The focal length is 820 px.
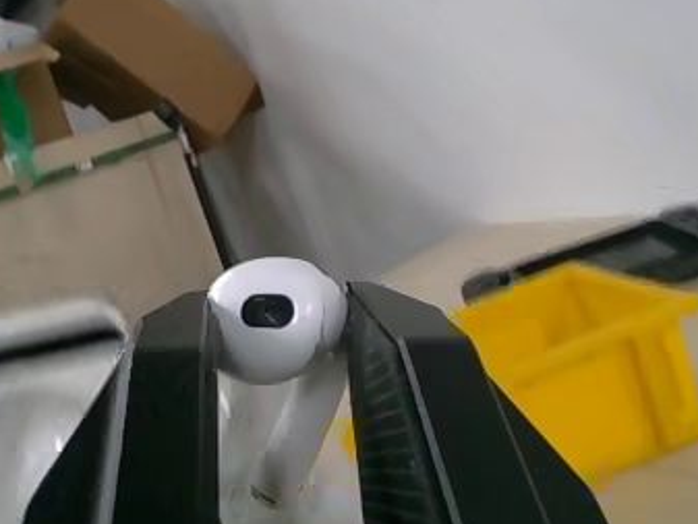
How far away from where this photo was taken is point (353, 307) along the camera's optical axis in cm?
9.4

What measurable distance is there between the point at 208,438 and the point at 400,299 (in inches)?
1.25

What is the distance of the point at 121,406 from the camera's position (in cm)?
7.0

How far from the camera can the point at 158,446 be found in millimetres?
66

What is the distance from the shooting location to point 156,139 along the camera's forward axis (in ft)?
4.298

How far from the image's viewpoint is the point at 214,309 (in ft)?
0.321

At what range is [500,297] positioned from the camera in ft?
1.781

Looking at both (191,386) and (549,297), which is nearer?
(191,386)

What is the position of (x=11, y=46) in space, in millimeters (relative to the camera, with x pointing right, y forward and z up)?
(-523, 1213, 336)

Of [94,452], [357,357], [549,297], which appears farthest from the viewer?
[549,297]

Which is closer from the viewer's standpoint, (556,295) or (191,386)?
(191,386)

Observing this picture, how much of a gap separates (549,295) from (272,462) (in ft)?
1.492

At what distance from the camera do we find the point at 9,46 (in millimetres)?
1213

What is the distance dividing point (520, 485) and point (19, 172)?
48.52 inches

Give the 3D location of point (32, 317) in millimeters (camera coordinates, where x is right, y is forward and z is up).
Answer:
(-76, 189, -13)

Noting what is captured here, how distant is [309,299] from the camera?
3.87 inches

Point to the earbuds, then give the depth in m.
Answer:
(278,313), 0.100 m

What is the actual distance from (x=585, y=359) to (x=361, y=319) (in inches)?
14.46
